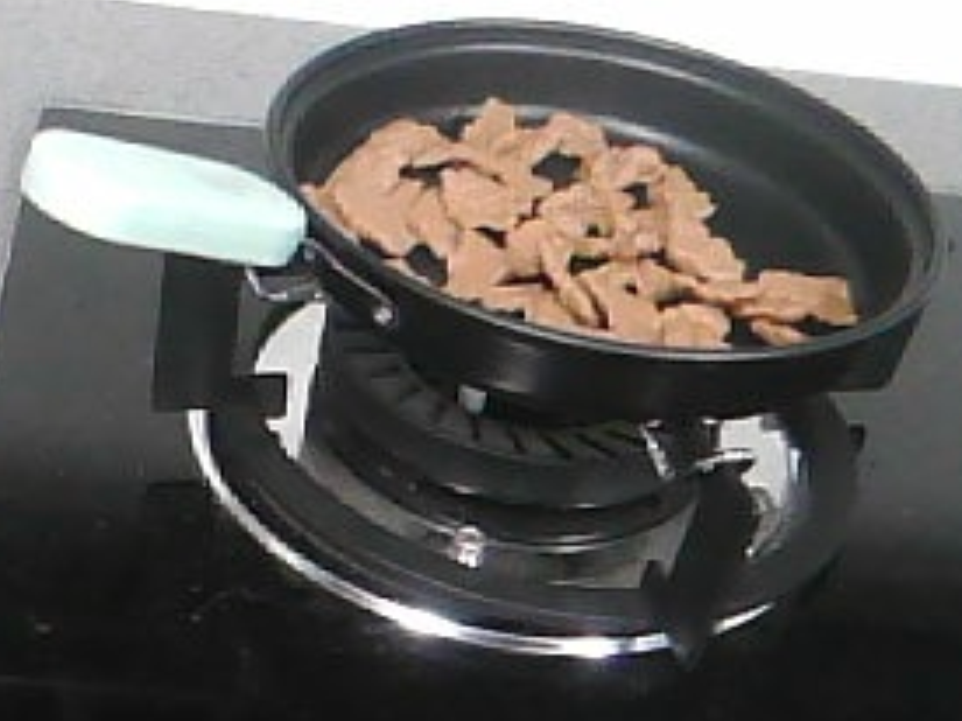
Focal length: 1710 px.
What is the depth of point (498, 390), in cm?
37.2
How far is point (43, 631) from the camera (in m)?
0.406
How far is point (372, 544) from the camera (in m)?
0.416
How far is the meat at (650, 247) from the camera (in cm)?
42.1
